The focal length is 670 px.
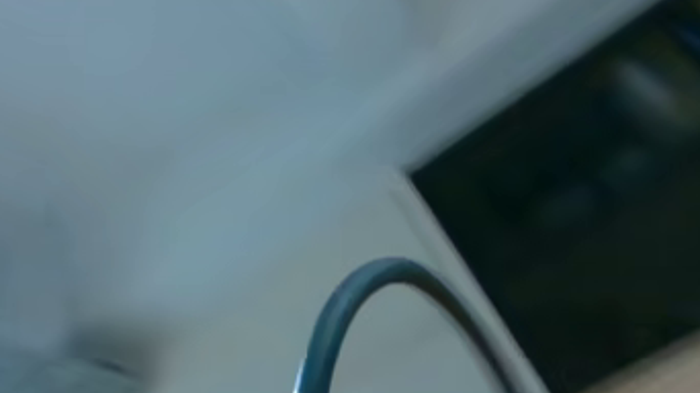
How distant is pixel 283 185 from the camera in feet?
2.832

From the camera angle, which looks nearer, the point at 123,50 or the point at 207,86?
the point at 123,50

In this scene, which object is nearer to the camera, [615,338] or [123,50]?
[123,50]

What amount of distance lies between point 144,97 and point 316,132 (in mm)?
219

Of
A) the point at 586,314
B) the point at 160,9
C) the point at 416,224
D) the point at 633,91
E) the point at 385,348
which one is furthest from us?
the point at 633,91

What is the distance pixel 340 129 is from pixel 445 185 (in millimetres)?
246

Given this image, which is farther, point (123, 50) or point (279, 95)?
point (279, 95)

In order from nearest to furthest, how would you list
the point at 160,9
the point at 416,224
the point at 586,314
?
the point at 160,9, the point at 416,224, the point at 586,314

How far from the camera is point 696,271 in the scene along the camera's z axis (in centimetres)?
89.5

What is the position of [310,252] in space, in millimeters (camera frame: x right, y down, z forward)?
(-55, 75, 879)

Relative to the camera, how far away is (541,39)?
85.9 centimetres

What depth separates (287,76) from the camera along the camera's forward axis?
781 millimetres

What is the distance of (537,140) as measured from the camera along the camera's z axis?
1041mm

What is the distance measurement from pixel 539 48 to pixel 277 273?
444 millimetres

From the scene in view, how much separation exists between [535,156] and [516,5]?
27.9cm

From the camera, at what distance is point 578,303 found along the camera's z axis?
91.7 cm

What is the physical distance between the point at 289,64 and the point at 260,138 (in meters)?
0.105

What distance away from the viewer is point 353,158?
34.32 inches

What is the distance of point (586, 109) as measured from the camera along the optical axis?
1.040 metres

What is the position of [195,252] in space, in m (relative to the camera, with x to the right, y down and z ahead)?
(-0.211, 0.076, 0.889)

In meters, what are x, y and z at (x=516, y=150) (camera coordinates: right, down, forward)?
(0.252, -0.070, 1.035)

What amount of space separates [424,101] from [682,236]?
1.302ft

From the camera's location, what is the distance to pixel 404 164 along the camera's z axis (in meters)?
0.897
